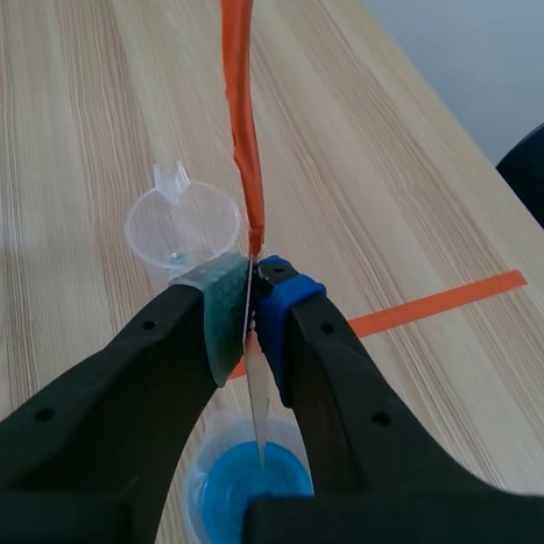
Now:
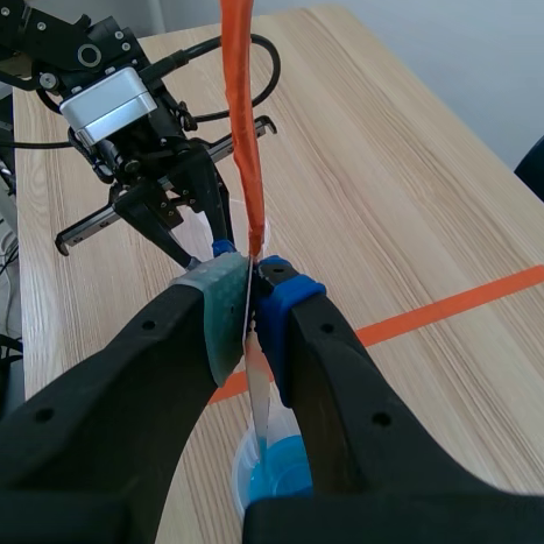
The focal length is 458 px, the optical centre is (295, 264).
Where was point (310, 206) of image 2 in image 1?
[285, 190]
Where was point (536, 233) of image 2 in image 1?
[513, 236]
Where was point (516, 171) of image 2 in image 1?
[498, 168]
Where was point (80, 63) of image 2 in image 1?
moved
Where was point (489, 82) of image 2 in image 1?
[479, 66]
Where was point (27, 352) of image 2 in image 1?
out of view
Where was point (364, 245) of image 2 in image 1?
[338, 236]
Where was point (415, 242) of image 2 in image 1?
[391, 237]
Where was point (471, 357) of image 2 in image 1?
[438, 362]
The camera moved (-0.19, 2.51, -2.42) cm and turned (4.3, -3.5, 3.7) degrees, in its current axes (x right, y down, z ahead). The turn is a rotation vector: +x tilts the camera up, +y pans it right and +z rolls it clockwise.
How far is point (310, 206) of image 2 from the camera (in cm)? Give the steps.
Match in image 1: (285, 190)
Lens distortion: small
With the camera's turn undone = (285, 190) rotated by (-4.3, 3.5, -3.7) degrees = (309, 225)
Parallax in y = 225 - 206 = 19 px
Pixels from centre = 225 - 264 = -39 px
Depth = (focal length * move down - pixels from centre * move ahead) / parallax = (458 * 2.51 - (-39) * (-2.42)) / 19 = (1149.58 - 94.38) / 19 = 1055.2 / 19 = 55.5 cm
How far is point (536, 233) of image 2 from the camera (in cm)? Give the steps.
Match in image 1: (513, 236)
Lens distortion: small
With the camera's turn undone = (513, 236) rotated by (-4.3, 3.5, -3.7) degrees = (546, 255)
Parallax in y = 255 - 233 = 22 px
Pixels from centre = 255 - 264 = -9 px
Depth = (focal length * move down - pixels from centre * move ahead) / parallax = (458 * 2.51 - (-9) * (-2.42)) / 22 = (1149.58 - 21.78) / 22 = 1127.8 / 22 = 51.3 cm
